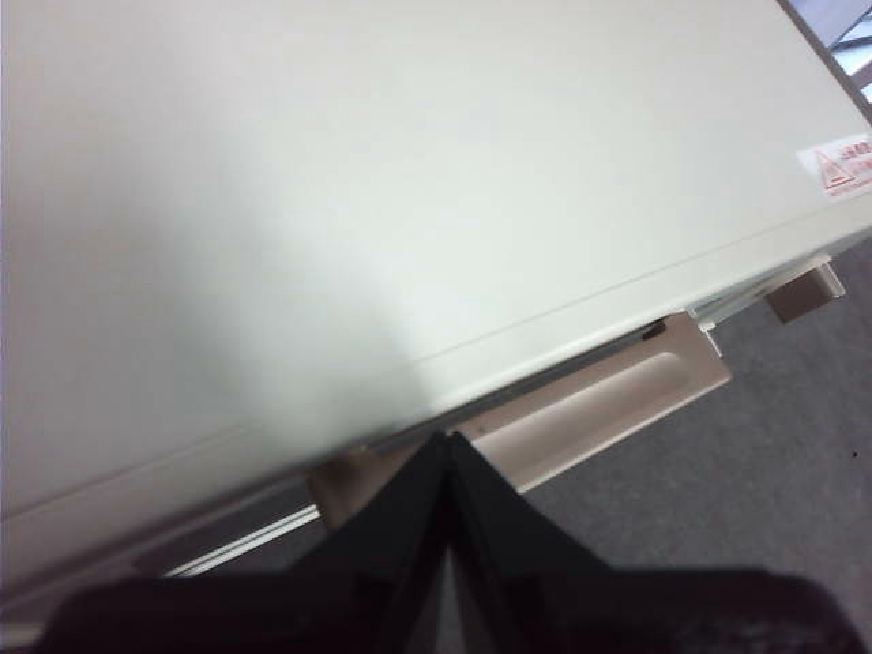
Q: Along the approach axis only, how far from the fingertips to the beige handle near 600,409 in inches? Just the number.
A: 2.0
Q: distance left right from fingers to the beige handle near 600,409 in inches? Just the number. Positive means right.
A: 1.7
